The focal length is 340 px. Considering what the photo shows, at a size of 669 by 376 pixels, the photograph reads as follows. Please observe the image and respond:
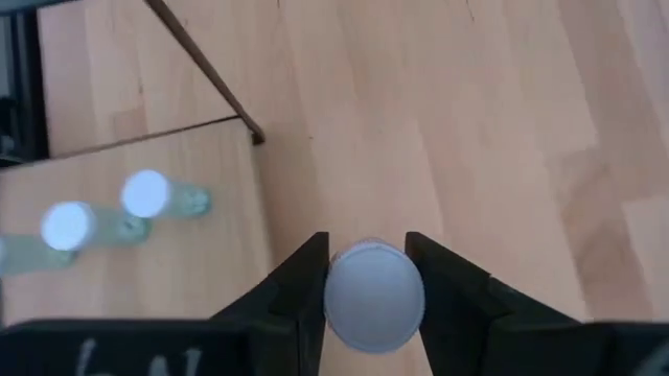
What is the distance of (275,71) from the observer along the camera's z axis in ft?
0.993

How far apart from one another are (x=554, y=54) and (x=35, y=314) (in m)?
0.458

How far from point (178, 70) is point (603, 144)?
0.374 m

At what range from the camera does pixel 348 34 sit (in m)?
0.302

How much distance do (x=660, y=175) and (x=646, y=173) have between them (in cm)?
1.0

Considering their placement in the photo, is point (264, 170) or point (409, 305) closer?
point (409, 305)

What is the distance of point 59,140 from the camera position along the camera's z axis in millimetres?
308

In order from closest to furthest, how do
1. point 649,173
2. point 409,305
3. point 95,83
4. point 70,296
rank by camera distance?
point 409,305 → point 70,296 → point 649,173 → point 95,83

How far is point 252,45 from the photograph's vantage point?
0.307 m

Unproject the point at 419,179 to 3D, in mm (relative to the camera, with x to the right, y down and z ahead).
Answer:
(72, -8, 285)

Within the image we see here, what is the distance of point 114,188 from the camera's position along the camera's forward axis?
0.824ft

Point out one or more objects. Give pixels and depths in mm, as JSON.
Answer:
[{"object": "greyish-white cap", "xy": [373, 296], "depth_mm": 85}]

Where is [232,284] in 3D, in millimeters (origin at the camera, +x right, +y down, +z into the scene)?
(-71, 67, 238)

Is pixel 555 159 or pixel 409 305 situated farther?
pixel 555 159

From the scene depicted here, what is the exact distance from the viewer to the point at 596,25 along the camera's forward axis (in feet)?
0.953

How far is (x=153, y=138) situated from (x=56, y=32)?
0.601 feet

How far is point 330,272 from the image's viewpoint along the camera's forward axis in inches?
3.41

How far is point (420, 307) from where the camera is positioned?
0.084m
